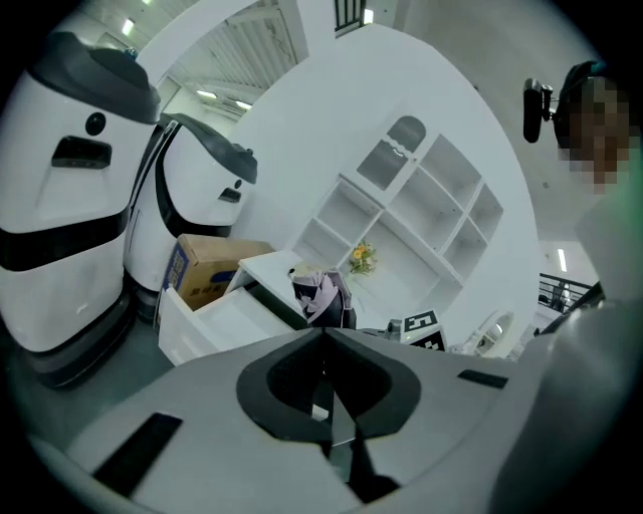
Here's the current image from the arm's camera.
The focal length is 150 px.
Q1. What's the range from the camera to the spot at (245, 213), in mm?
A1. Around 1099 millimeters

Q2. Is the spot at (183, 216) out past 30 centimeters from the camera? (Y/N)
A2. Y

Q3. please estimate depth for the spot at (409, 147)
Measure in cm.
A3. Around 68.4 centimeters

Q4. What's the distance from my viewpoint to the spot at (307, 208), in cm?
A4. Around 105.2 centimeters

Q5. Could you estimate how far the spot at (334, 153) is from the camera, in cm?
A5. Around 98.4 centimeters

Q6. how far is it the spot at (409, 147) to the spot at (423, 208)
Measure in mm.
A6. Around 443 millimeters

